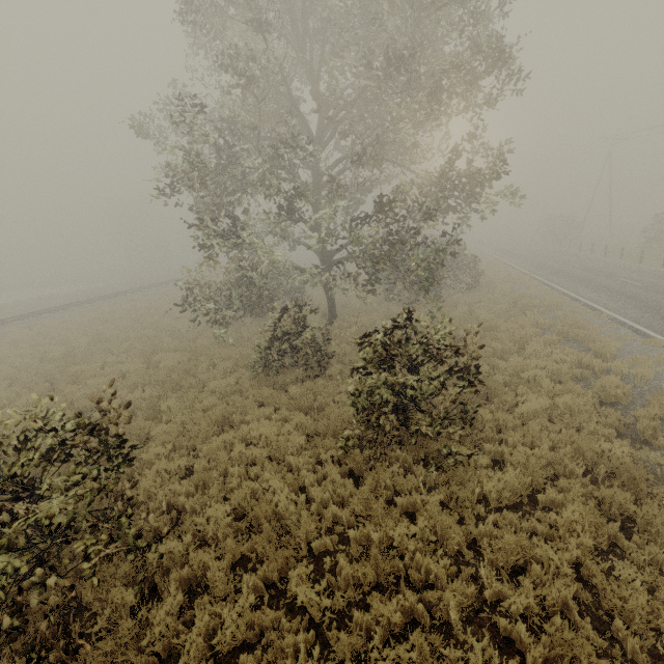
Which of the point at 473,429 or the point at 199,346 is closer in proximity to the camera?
the point at 473,429

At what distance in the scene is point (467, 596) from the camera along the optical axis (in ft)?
14.7

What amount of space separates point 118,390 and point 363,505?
31.8 feet

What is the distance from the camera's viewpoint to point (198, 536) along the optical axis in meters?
5.92

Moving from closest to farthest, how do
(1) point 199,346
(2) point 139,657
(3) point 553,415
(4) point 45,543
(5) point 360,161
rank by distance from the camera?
(2) point 139,657 < (4) point 45,543 < (3) point 553,415 < (5) point 360,161 < (1) point 199,346

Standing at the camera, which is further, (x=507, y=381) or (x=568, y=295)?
(x=568, y=295)

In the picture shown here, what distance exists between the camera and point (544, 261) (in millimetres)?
28641

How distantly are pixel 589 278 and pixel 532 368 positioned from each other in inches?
595

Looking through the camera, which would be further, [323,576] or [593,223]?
[593,223]

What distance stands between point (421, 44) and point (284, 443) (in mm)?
14374

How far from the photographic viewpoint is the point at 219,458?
7.47m

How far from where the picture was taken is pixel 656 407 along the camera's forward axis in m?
7.45

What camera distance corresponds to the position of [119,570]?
4.96 meters

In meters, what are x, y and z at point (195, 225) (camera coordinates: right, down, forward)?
(-4.34, -3.39, 10.57)

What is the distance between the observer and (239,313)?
65.4 ft

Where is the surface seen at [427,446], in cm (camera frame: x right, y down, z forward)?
(204, 244, 707)

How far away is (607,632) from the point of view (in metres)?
4.03

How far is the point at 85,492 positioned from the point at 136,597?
2.11 metres

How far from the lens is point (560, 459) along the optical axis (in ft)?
21.9

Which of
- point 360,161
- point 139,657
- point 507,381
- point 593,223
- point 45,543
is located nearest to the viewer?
point 139,657

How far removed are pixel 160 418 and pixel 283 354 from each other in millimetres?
4231
